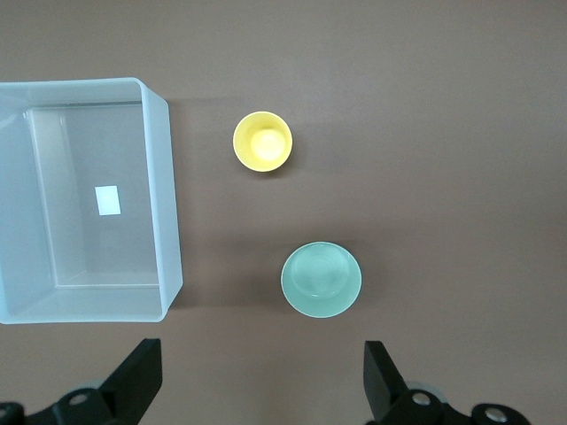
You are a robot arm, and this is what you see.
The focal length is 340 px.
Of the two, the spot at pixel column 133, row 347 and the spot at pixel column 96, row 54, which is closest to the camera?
The spot at pixel column 96, row 54

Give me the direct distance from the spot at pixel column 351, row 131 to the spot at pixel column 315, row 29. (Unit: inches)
Around 6.1 inches

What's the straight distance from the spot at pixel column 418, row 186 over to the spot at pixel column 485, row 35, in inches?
Around 9.1 inches

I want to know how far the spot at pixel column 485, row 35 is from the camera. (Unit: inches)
Around 19.2 inches

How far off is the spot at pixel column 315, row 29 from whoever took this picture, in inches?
Around 19.4 inches

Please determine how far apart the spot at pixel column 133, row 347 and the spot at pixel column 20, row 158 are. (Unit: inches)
Around 13.9 inches

